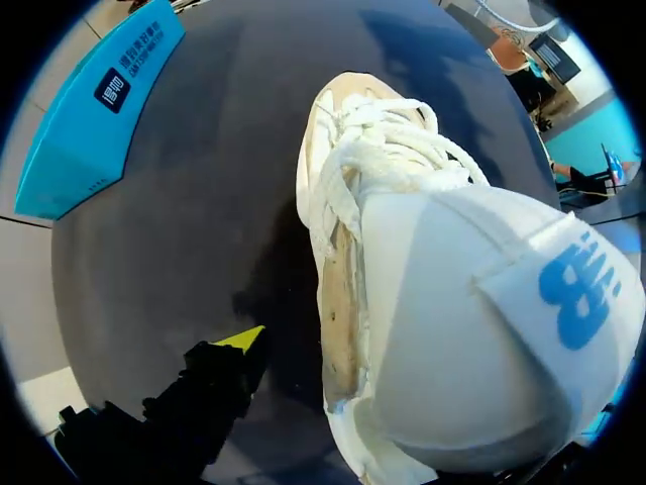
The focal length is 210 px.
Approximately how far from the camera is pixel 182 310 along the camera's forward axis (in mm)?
157

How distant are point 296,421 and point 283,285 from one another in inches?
5.36

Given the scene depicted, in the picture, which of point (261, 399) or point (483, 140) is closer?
point (261, 399)

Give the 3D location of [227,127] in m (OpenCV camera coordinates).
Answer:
(-0.092, -0.117, 0.171)

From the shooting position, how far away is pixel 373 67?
0.181m

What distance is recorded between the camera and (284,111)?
0.567 feet

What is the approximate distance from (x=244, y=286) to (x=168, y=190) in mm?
125

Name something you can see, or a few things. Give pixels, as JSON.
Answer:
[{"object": "tongue", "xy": [485, 333]}]

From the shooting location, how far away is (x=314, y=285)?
16.2 centimetres

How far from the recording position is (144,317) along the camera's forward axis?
15.5 centimetres

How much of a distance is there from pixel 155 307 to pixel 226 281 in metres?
0.090

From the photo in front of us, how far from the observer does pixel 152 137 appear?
17.0 centimetres

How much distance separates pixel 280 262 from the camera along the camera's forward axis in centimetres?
16.3

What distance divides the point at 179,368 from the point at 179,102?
302 millimetres

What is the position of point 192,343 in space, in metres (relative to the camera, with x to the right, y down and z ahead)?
(-0.118, 0.087, 0.155)

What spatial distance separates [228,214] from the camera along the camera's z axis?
16.5 centimetres
